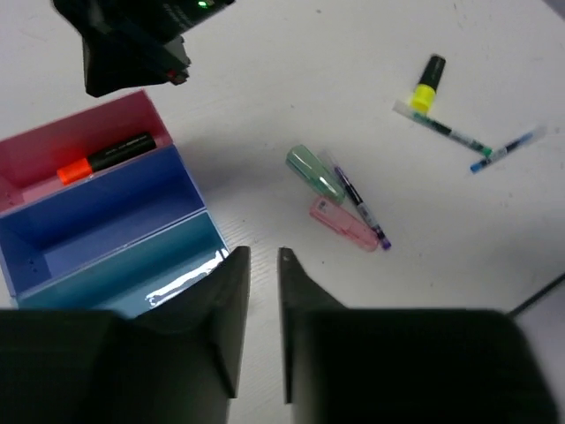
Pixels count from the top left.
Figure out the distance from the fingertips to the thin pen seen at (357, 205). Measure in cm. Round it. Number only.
27
